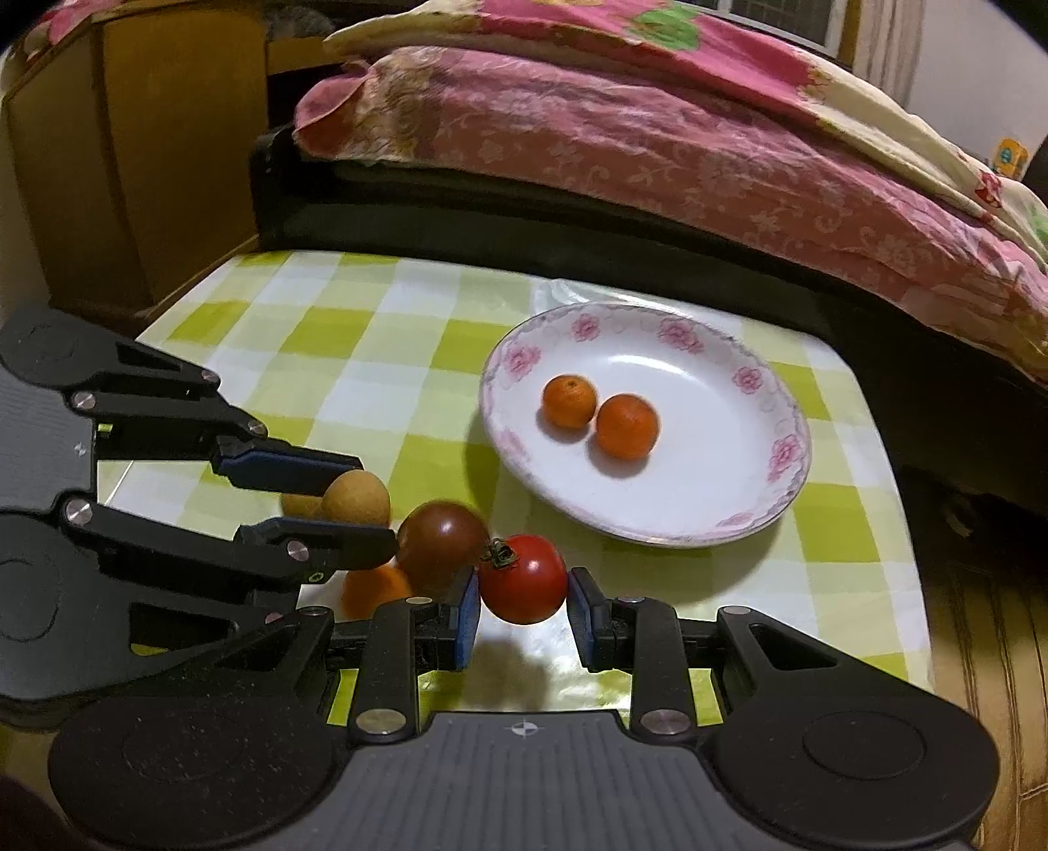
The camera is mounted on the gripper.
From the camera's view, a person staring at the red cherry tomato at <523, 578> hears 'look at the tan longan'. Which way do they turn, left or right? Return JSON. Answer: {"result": "left"}
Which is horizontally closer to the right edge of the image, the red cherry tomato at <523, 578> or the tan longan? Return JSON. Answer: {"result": "the red cherry tomato"}
